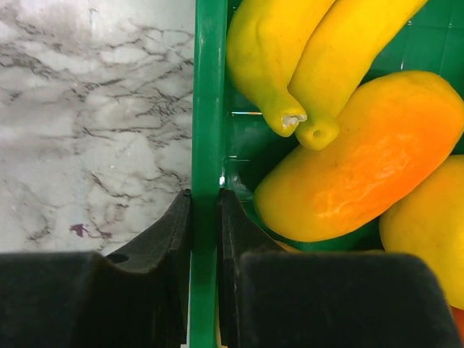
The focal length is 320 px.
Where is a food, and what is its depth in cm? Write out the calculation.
Pixel: (403, 122)
Edge pixels: (283, 235), (446, 82)
Span in the image = √((446 − 283)² + (235 − 82)²) = 224 px
True span ≈ 10.8 cm
Distance = focal length × true span ÷ span in the image = 320 × 10.8 ÷ 224 = 15.4 cm
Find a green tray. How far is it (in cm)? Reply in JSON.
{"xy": [236, 148], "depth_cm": 18.7}
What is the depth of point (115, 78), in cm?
17.5
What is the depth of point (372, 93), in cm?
14.9
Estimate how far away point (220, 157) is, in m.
0.128
